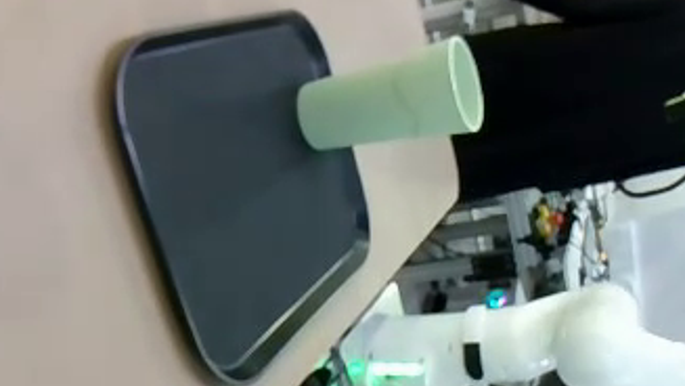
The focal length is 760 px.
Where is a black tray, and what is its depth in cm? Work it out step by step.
Pixel: (254, 217)
Edge pixels: (203, 28), (289, 339)
Size in the image = √((289 − 203)² + (339 − 28)²) = 323 px
Actual size ≈ 26.3 cm
Distance = focal length × actual size ÷ size in the image = 760 × 26.3 ÷ 323 = 61.9 cm
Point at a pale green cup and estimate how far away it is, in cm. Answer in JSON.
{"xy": [428, 93], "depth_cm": 64.2}
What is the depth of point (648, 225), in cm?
255.5
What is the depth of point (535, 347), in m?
1.032
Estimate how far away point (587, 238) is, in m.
2.753
